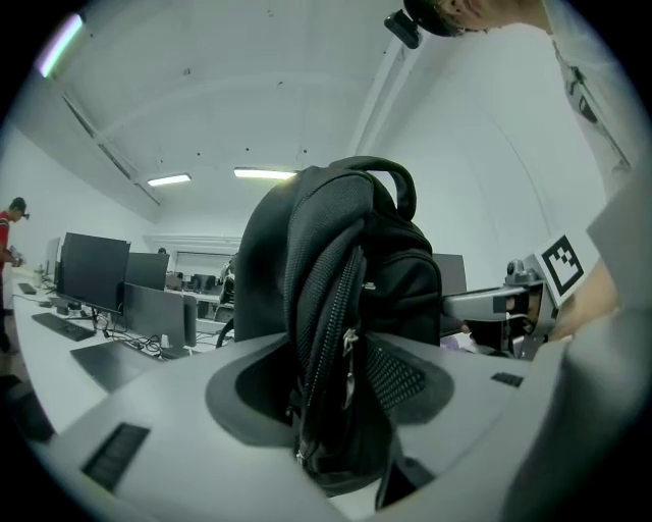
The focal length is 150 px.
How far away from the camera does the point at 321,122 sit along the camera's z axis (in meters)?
1.745

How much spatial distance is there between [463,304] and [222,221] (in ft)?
12.599

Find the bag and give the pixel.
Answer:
(331, 347)

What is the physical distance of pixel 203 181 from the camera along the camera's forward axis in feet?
8.379

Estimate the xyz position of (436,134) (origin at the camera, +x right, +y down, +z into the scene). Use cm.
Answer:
(88.0, -102.0, 88.3)

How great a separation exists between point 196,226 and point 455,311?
4.191 meters

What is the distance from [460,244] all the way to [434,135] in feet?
3.073

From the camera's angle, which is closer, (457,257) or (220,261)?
(457,257)

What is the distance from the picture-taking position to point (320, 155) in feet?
7.667

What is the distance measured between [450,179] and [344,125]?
1.764 meters

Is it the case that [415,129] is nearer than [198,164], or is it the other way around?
[415,129]

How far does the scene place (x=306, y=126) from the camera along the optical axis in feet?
5.921

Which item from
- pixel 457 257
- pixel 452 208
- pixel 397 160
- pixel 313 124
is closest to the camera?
pixel 457 257

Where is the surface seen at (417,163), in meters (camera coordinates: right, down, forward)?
(0.831, -0.895, 1.182)

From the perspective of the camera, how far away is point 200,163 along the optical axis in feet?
7.106

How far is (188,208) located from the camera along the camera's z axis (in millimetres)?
2856

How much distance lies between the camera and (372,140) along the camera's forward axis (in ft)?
4.890

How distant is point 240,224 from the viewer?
300.4cm
